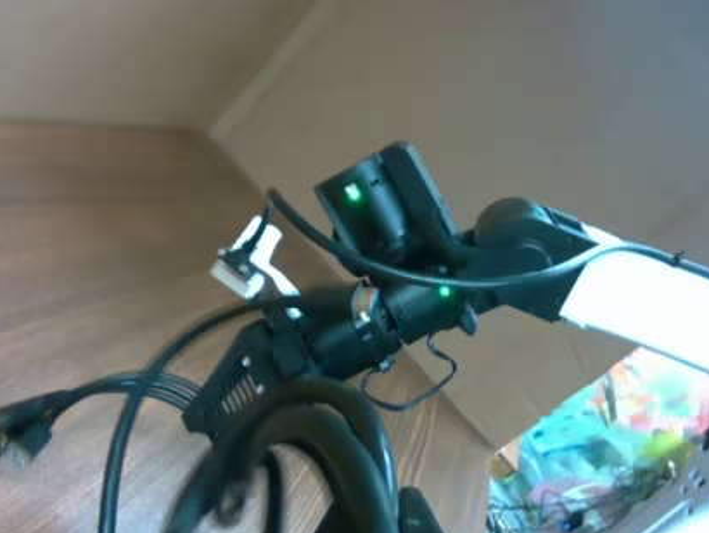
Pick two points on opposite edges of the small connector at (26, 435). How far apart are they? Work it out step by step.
Physical span ≈ 4.2 cm
Endpoints: (16, 402), (34, 458)
Apparent span = √((34 − 16)² + (458 − 402)²) = 59 px
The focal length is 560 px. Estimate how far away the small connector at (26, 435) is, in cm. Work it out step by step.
Distance from the camera = focal length × physical span / apparent span = 560 × 4.2 / 59 = 39.9 cm
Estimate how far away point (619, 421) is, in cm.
231.7
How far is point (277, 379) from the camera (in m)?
0.359
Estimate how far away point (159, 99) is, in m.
0.806
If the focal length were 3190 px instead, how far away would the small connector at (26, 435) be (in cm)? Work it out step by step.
Distance from the camera = focal length × physical span / apparent span = 3190 × 4.2 / 59 = 227.1 cm
